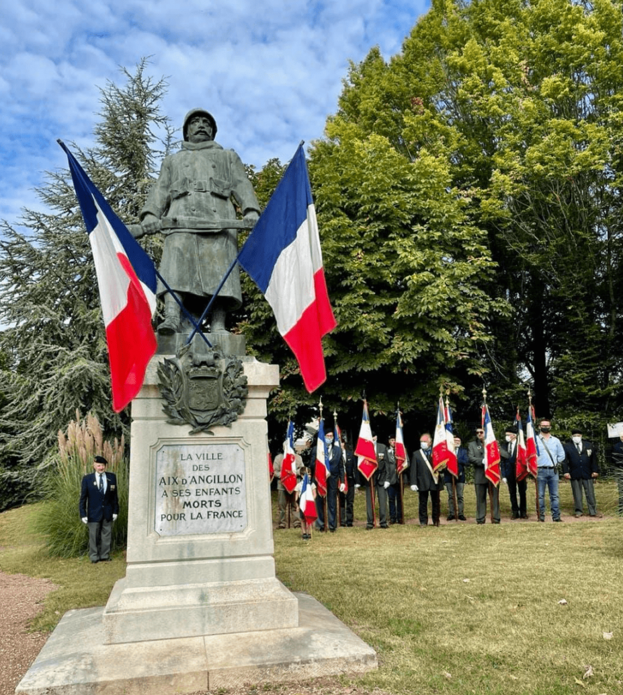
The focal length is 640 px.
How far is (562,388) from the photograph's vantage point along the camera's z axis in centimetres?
2119

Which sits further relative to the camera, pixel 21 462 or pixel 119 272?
pixel 21 462

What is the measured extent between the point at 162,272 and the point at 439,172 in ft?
52.5

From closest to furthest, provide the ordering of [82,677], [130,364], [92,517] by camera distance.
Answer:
[82,677], [130,364], [92,517]

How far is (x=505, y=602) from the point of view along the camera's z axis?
6359 mm

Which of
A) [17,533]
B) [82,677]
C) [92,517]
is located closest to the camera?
[82,677]

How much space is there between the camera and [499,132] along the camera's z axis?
2131cm

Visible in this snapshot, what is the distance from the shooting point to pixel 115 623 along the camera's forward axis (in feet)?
15.8

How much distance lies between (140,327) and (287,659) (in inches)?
109

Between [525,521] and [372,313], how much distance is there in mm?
7454

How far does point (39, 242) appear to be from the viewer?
2312 centimetres

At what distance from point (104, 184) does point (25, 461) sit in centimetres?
1010

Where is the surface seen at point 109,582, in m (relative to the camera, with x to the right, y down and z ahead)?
(-2.68, 3.12, 8.48)

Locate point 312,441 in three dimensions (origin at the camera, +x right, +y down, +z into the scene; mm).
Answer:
(16, 2339, 15998)

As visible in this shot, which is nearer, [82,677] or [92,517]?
[82,677]

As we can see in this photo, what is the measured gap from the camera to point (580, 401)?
21.1 metres

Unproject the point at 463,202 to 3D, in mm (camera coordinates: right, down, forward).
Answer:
(4909, -4672, 20568)

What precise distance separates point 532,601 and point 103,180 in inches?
839

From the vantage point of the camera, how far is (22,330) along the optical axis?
22.2m

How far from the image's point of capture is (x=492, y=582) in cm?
733

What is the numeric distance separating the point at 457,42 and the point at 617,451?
17.0m

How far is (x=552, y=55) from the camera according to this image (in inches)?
833

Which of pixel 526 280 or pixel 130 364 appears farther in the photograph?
pixel 526 280
